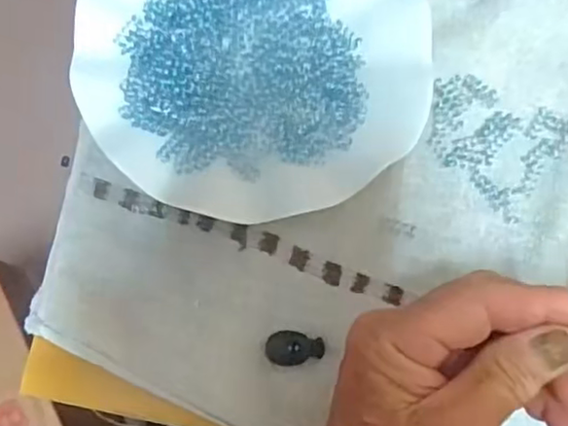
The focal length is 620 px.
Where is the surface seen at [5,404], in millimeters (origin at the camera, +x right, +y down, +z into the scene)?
(-257, 176, 556)

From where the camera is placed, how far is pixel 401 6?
13.33 inches

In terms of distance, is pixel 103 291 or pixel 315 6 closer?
pixel 103 291

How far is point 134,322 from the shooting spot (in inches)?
11.91

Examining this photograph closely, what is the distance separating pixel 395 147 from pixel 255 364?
0.427 feet

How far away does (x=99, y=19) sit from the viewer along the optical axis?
0.331 meters

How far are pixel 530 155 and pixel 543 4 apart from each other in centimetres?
8.4

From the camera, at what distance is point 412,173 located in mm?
335

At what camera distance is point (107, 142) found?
1.016 ft

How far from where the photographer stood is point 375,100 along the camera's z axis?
1.077ft

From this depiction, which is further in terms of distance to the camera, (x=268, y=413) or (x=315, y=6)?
(x=315, y=6)

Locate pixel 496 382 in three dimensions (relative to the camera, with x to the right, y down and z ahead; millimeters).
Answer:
(78, 62, 228)

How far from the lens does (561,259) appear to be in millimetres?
320

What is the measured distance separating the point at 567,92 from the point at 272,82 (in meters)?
0.160

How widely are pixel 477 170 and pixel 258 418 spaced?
17.3 centimetres

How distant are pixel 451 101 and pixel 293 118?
88mm

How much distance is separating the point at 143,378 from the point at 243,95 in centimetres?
15.4

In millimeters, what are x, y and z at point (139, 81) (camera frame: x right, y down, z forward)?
(-76, -69, 324)

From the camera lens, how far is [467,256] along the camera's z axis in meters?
0.325

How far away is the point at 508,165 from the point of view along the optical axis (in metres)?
0.338
